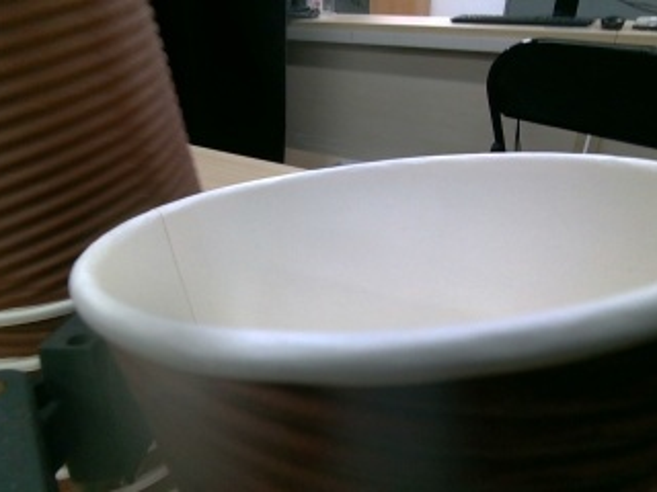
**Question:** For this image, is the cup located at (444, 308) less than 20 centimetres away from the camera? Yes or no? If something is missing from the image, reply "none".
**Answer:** Yes.

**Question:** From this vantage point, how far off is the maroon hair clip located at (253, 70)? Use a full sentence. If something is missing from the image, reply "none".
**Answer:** none

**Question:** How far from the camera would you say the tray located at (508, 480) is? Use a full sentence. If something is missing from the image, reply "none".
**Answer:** none

